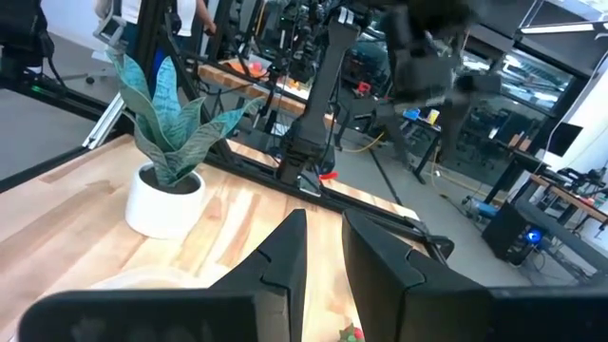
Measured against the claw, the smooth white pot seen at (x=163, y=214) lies left.
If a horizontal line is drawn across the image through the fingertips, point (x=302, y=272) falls below it.
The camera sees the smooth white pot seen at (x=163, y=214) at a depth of 0.42 m.
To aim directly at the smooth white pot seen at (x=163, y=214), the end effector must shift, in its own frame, down.
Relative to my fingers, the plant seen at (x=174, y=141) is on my left.
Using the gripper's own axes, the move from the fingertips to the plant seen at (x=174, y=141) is 0.17 m to the left, 0.05 m down and 0.29 m forward.
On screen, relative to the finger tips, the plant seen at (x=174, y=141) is higher.
